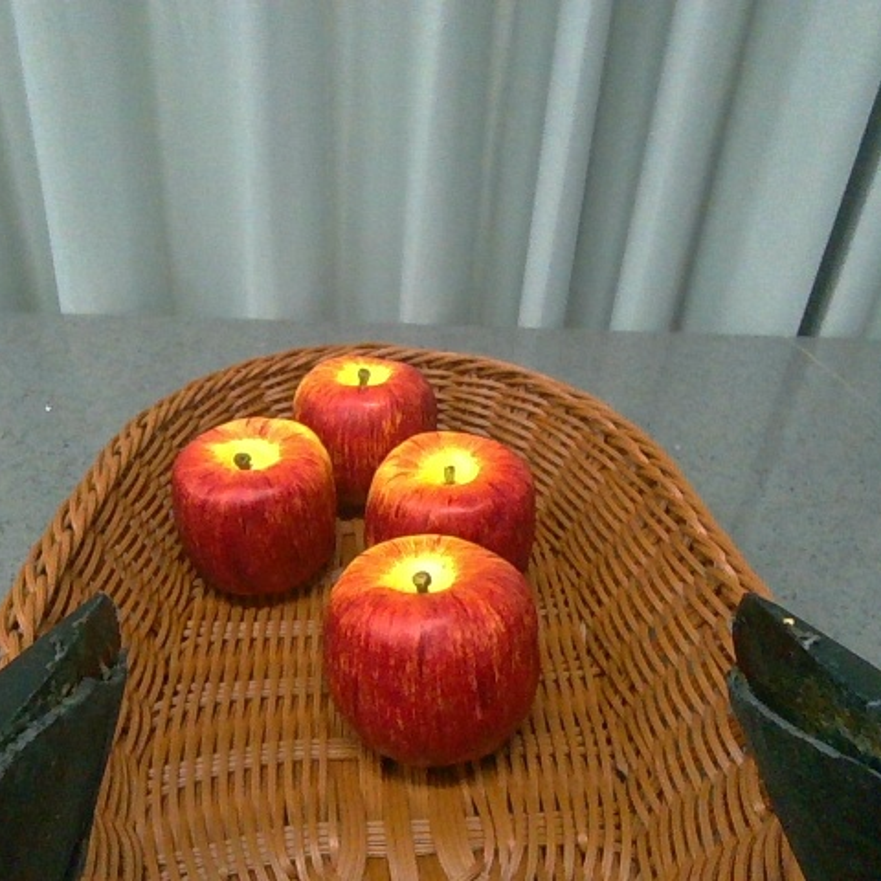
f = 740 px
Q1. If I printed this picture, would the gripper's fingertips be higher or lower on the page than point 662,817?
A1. In the picture, the gripper's fingertips appear higher than point 662,817.

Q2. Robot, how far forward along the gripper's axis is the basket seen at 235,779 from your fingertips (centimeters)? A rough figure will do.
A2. Roughly 8 centimeters ahead of the tips.

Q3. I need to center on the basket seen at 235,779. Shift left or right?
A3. Left, that's it.

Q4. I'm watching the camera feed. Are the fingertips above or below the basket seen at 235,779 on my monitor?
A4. The fingertips appear above the basket seen at 235,779 in the frame.

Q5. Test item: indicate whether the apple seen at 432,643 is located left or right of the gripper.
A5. Hmm, right.

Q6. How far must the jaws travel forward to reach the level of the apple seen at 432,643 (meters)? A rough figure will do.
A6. I'd say 0.08 meters.

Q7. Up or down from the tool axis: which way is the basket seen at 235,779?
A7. Shift down.

